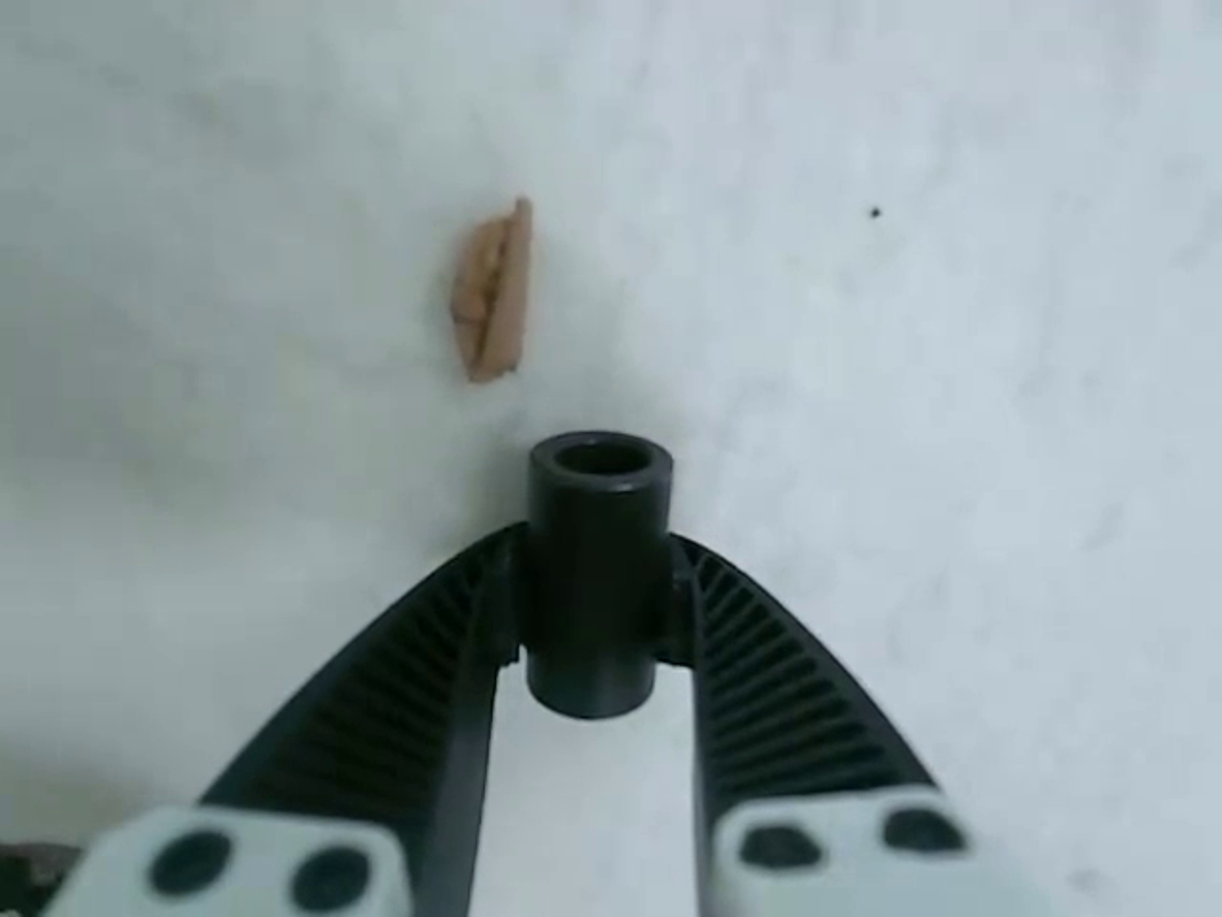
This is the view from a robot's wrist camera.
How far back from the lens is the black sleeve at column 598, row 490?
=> 11 cm or so.
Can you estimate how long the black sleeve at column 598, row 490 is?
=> close to 4 cm
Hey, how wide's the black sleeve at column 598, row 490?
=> 2 cm wide.
